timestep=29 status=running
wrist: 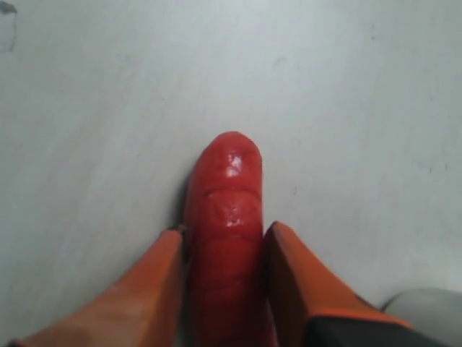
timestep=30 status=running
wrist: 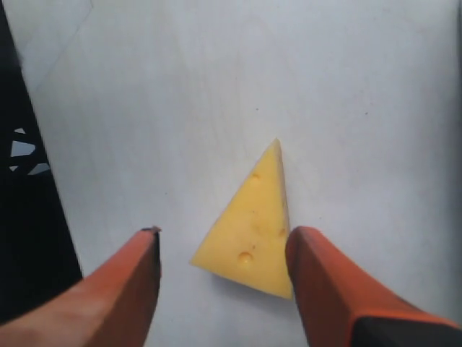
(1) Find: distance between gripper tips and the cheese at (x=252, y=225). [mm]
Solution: 41 mm.
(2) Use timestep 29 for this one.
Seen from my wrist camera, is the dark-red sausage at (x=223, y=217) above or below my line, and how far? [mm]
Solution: 19 mm up.
